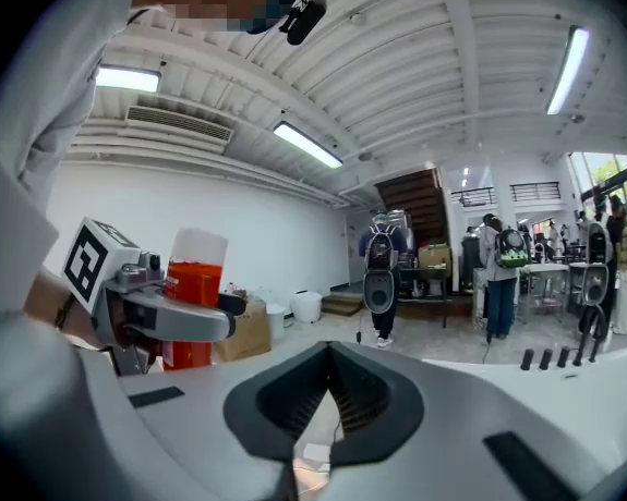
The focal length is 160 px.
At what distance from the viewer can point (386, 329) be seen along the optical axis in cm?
177.2

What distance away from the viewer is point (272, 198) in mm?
3141

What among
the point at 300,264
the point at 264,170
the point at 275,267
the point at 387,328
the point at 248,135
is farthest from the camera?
the point at 300,264

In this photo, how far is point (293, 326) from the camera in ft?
8.91

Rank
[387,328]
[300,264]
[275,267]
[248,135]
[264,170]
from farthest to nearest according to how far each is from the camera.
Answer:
1. [300,264]
2. [275,267]
3. [264,170]
4. [248,135]
5. [387,328]

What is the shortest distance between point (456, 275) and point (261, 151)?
156.64 inches

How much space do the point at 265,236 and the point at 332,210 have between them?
90.32 inches

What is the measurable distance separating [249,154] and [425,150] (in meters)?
3.12

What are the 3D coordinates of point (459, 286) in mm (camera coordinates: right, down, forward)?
(2623, 638, 2249)

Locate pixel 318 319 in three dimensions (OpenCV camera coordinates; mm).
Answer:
(91, 1316, 2948)

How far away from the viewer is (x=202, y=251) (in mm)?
160

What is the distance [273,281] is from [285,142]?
7.831 feet

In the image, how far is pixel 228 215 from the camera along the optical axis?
2503 millimetres

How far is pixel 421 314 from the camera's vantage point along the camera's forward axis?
241.7cm

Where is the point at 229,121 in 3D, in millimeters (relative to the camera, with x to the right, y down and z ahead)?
(-1128, -1696, 1752)

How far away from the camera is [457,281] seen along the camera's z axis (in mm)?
2214

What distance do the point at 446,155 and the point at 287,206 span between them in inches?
125.70

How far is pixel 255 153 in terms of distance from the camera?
8.291 feet

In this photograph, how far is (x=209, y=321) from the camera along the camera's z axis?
0.12 metres

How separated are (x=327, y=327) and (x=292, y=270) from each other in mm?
1349

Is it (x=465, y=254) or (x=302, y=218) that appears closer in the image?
(x=465, y=254)

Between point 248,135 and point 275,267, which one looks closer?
point 248,135

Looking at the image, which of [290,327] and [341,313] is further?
[341,313]
